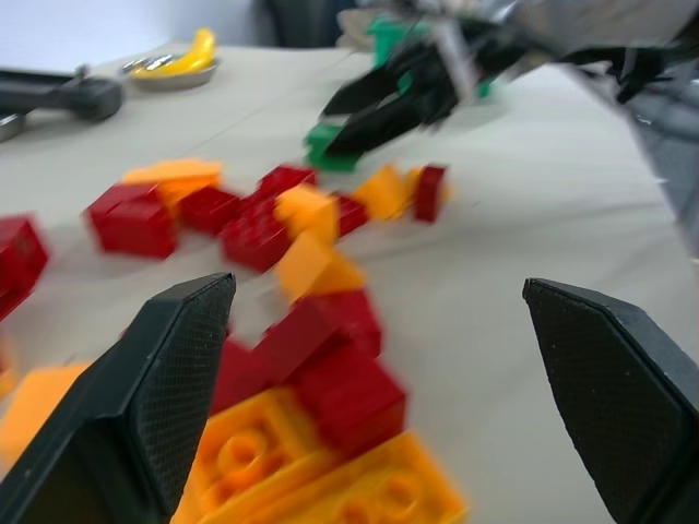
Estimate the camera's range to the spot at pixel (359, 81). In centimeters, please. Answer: ~33.8 centimeters
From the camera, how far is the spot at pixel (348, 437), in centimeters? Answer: ~13.5 centimeters
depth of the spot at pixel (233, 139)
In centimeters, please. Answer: ~42.5 centimeters
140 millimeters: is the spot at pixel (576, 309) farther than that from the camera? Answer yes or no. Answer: no
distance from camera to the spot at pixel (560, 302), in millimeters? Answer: ~87 millimeters
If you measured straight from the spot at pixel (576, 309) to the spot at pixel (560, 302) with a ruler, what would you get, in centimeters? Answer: ~0.6 centimeters
